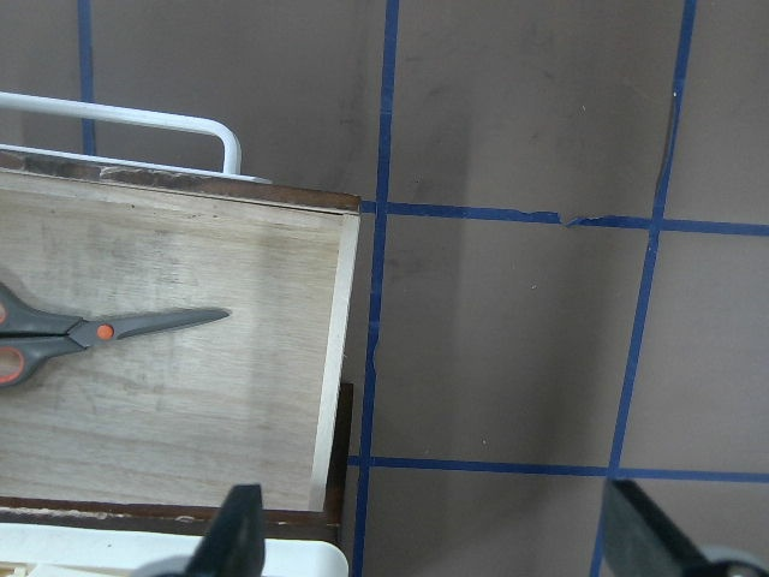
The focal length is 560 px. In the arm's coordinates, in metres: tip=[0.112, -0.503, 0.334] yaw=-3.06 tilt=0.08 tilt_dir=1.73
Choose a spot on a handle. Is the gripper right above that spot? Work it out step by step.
Handle: at (12, 101)
Spot straight below the gripper: (399, 290)
Error right in the image ≈ -0.224 m
Error up in the image ≈ 0.141 m
Image right, in the arm's axes = (cos(yaw), sin(yaw)) = (cos(-3.06), sin(-3.06)) = (-0.997, -0.082)
Image up, in the arm's axes = (-sin(yaw), cos(yaw)) = (0.082, -0.997)
Move = error right · image right + error up · image up = -0.224 · (-0.997, -0.082) + 0.141 · (0.082, -0.997) = (0.235, -0.122) m
Target = tip + move = (0.112, -0.503) + (0.235, -0.122) = (0.347, -0.625) m
Distance to move = √(0.235² + (-0.122)²) = 0.265 m
Lined up (within 0.02 m)? 0.265 ≥ 0.02, so no
